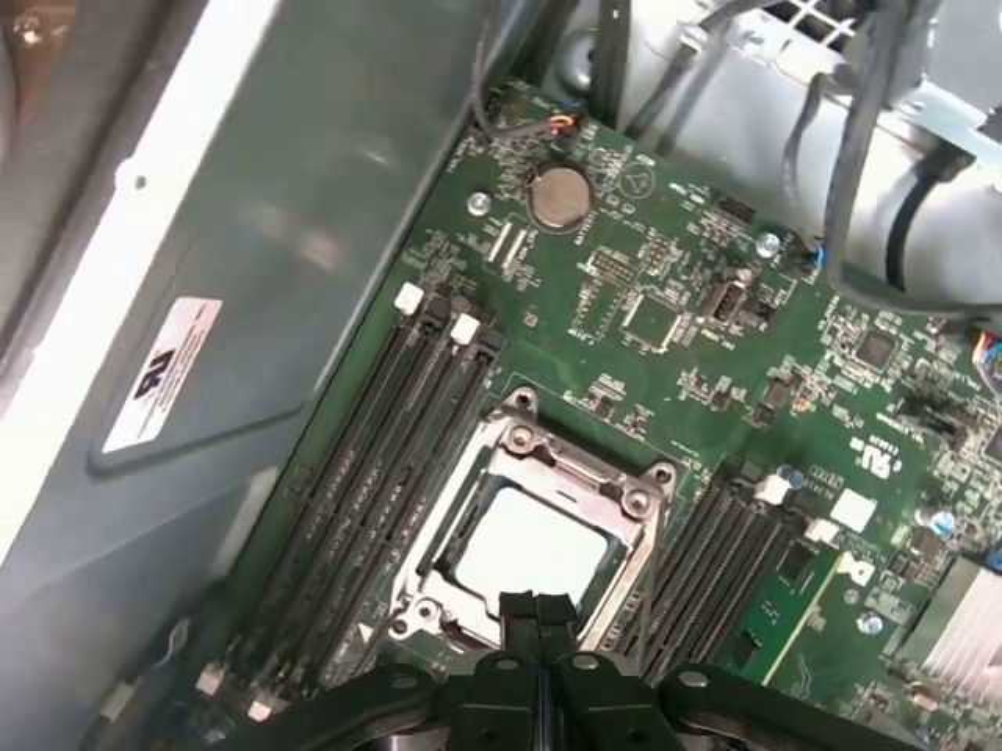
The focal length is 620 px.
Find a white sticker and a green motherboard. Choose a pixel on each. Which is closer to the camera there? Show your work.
White sticker: at (190, 321), depth ≈ 11.0 cm
Green motherboard: at (677, 332), depth ≈ 21.9 cm
Depths: 11.0 < 21.9
Closer to the camera: white sticker
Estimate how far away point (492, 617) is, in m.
0.219
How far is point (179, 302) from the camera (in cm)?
10.3
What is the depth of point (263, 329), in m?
0.145
